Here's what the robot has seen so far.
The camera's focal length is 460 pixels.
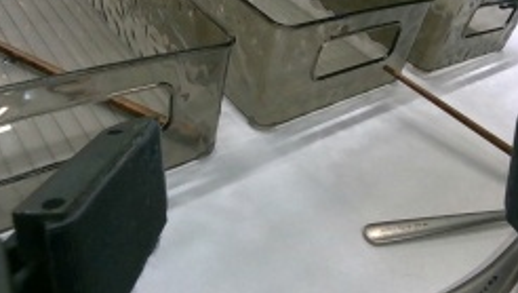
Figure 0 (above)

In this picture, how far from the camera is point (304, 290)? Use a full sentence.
The range from the camera to point (304, 290) is 217 millimeters.
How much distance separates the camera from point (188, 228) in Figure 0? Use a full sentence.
The camera sees point (188, 228) in Figure 0 at a depth of 232 millimeters.
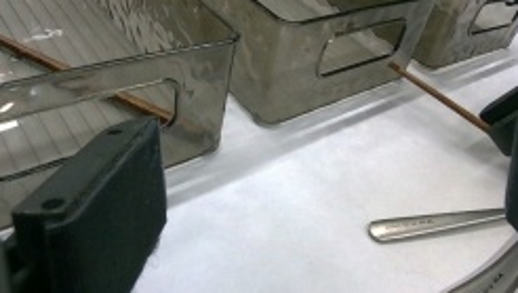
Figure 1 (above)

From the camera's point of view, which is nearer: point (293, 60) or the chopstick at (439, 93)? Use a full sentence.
From the camera's viewpoint, the closer of point (293, 60) and the chopstick at (439, 93) is point (293, 60).
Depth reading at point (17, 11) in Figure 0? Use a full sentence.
Point (17, 11) in Figure 0 lies at roughly 348 millimeters from the camera.
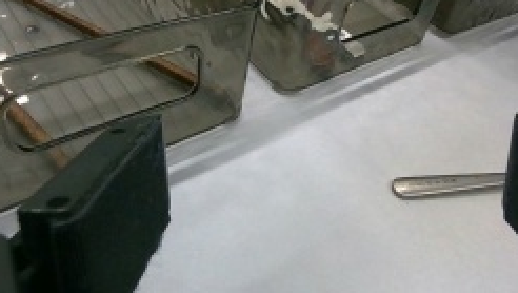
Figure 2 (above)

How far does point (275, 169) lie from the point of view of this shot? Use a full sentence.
Looking through the camera, point (275, 169) is about 246 millimeters away.
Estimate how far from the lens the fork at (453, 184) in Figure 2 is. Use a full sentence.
Along the camera's viewing axis, the fork at (453, 184) in Figure 2 is 252 millimeters out.
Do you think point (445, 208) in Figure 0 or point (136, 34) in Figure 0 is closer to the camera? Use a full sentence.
Of point (136, 34) in Figure 0 and point (445, 208) in Figure 0, the one nearer the lens is point (445, 208) in Figure 0.
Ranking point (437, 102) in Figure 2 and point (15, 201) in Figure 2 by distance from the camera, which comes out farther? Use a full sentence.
Ranking point (437, 102) in Figure 2 and point (15, 201) in Figure 2 by depth, the farther comes out as point (437, 102) in Figure 2.
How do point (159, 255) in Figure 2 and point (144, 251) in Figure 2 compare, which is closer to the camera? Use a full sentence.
Looking at point (159, 255) in Figure 2 and point (144, 251) in Figure 2, the camera sits closer to point (144, 251) in Figure 2.
